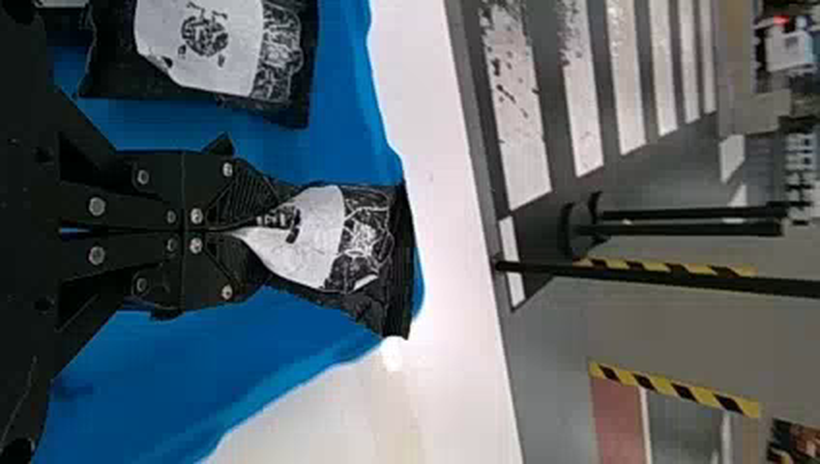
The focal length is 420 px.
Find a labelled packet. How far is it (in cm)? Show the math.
Location: (227, 53)
Edge pixels: (96, 41), (313, 65)
Span in pixels = sqrt((313 - 96)^2 + (65 - 41)^2) = 218 px
True span ≈ 11.8 cm
Distance from the camera = focal length * true span / span in pixels = 420 * 11.8 / 218 = 22.7 cm
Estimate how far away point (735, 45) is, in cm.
545.4
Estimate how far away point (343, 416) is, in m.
0.349
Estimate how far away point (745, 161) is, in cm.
693.0
